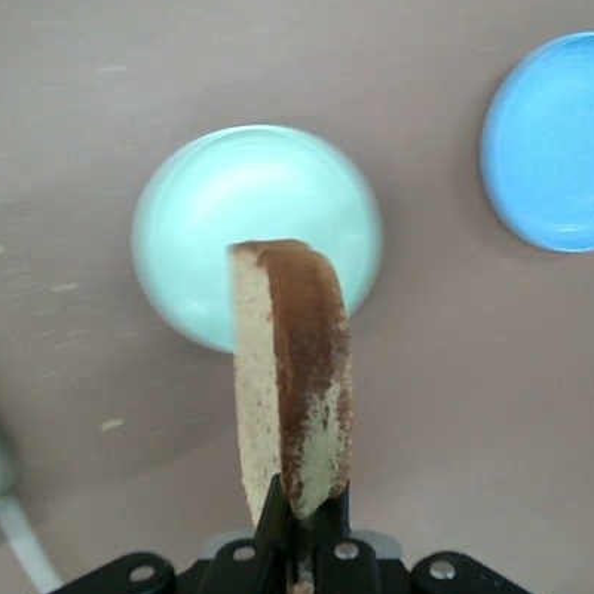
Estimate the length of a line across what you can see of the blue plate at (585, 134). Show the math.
Actual span ≈ 19.4 cm
Opposite edges: (585, 33), (585, 250)
Span in the image = 250 - 33 = 217 px
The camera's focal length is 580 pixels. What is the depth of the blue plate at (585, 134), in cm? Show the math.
Distance from the camera = focal length * actual span / span in the image = 580 * 19.4 / 217 = 51.9 cm
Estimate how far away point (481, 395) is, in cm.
59.7
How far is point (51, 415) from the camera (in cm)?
52.8
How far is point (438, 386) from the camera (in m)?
0.586
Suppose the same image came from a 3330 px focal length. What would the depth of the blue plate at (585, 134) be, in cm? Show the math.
Distance from the camera = focal length * actual span / span in the image = 3330 * 19.4 / 217 = 297.7 cm
